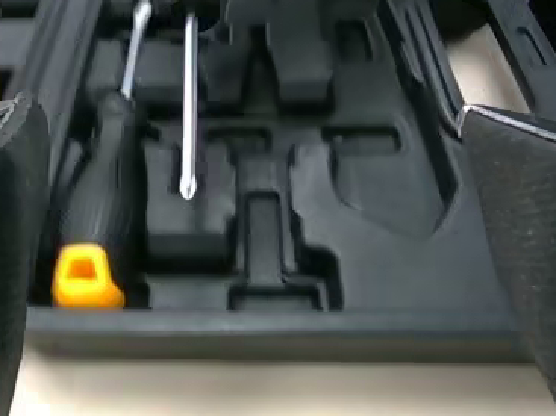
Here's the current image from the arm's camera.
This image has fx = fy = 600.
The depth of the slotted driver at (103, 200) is 18.9 cm.
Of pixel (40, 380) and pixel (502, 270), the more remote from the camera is pixel (40, 380).
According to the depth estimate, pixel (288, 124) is 23.3 cm from the camera.
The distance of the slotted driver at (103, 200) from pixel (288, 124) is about 8.0 cm.
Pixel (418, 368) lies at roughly 18.6 cm from the camera.
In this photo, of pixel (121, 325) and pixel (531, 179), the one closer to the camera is pixel (531, 179).
